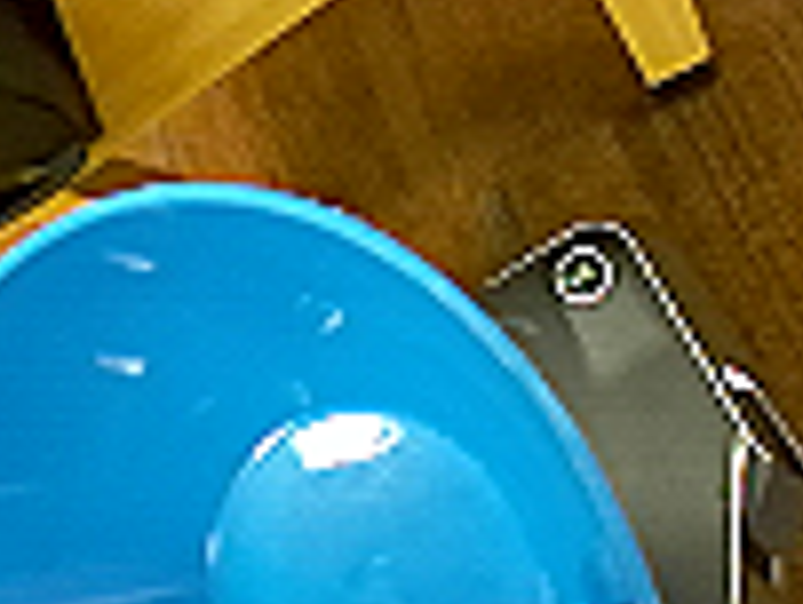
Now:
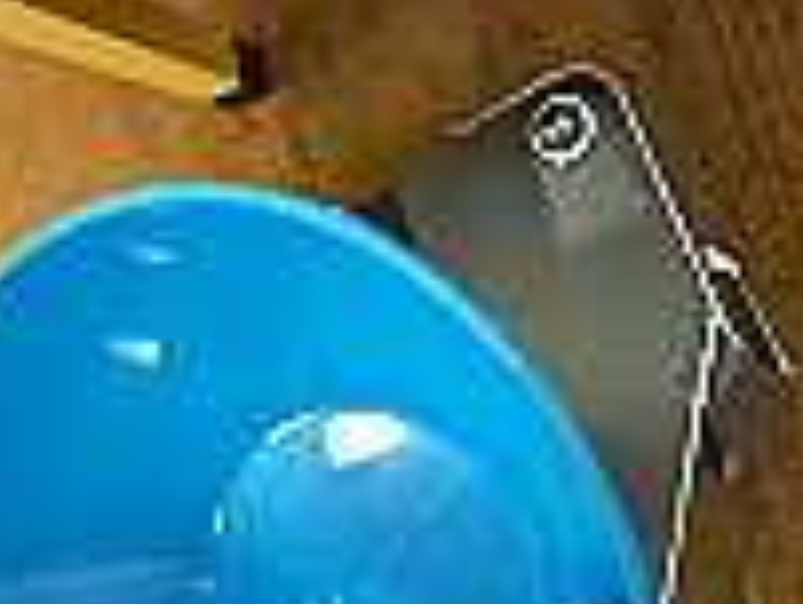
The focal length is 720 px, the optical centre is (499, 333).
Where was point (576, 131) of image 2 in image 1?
[596, 276]
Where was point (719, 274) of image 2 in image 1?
[742, 394]
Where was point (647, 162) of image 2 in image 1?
[664, 302]
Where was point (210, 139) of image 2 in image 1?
hidden
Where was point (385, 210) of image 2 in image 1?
hidden
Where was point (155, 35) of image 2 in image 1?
hidden
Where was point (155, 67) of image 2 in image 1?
hidden
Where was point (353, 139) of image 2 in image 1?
hidden
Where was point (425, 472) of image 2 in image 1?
moved
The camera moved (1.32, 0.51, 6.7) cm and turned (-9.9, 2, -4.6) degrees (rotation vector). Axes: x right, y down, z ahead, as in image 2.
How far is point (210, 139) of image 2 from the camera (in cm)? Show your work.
Same point in image 1: hidden, so can't triangulate
Estimated depth ≈ 114.6 cm
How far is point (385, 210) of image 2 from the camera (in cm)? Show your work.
Same point in image 1: hidden, so can't triangulate
Estimated depth ≈ 71.4 cm
